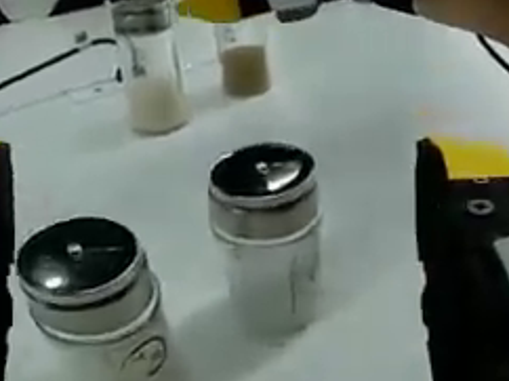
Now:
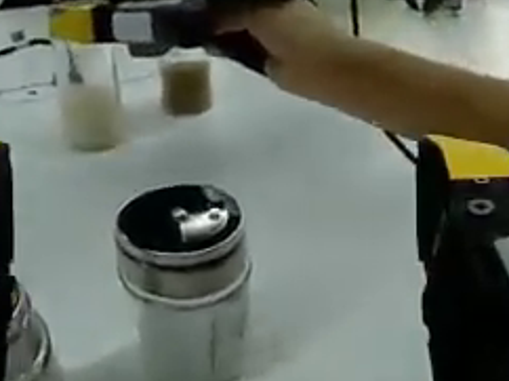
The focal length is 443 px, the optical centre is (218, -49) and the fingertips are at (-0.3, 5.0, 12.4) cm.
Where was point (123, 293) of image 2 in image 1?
[214, 242]
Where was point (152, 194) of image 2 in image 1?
[237, 153]
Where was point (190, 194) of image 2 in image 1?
[268, 151]
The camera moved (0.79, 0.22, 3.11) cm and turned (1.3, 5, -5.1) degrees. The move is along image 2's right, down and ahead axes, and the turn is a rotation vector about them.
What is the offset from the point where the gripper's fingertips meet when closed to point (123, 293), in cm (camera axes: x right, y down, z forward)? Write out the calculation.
In image 1: (214, 242)
Lens distortion: too large to triangulate
Depth by eye ≈ 17.4 cm
Right of the camera ≈ -4.9 cm
Down from the camera ≈ 17.6 cm
Offset = (right, down, depth) - fingertips = (-4.9, 17.6, 17.4) - (-0.3, 5.0, 12.4) = (-4.6, 12.6, 5.0) cm
Between the fingers? no
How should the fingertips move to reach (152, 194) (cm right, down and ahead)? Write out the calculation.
In image 1: (237, 153)
Lens distortion: too large to triangulate
Depth by eye ≈ 13.9 cm
Right of the camera ≈ -2.3 cm
Down from the camera ≈ 8.6 cm
Offset = (right, down, depth) - fingertips = (-2.3, 8.6, 13.9) - (-0.3, 5.0, 12.4) = (-2.0, 3.6, 1.5) cm
Between the fingers? no
